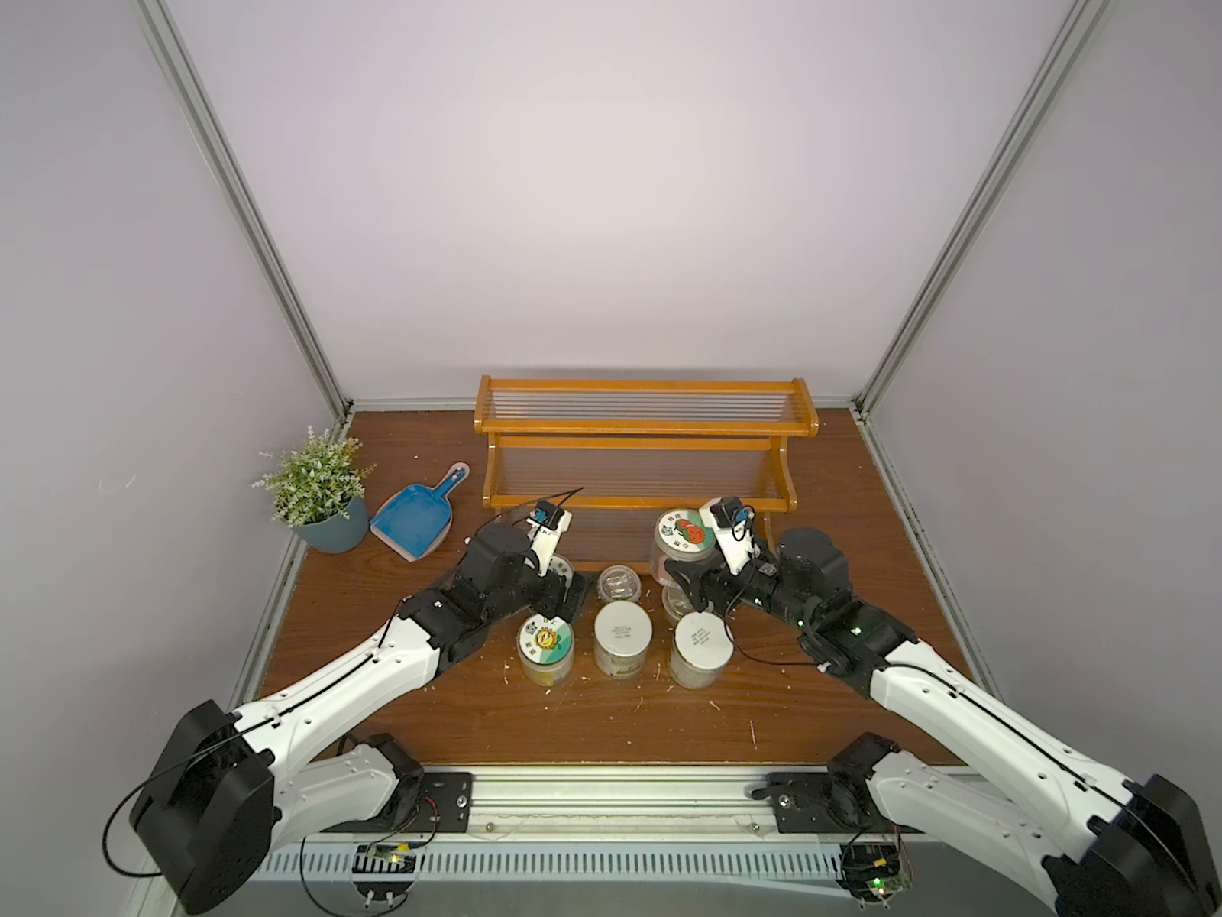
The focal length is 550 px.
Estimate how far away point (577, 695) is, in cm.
84.3
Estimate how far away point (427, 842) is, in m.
0.72
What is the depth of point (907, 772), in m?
0.61
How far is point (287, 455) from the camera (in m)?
0.92
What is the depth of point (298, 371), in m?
1.15
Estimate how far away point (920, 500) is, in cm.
110.0
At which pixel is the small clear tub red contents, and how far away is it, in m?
(617, 582), 0.894 m
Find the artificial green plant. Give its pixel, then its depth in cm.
(315, 480), 89.0 cm
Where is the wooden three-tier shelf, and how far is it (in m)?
(588, 448), 0.959 m
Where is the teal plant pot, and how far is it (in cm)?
(341, 533), 91.5 cm
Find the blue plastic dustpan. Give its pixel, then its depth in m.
(414, 520), 1.048 m
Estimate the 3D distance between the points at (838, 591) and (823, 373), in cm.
73.2
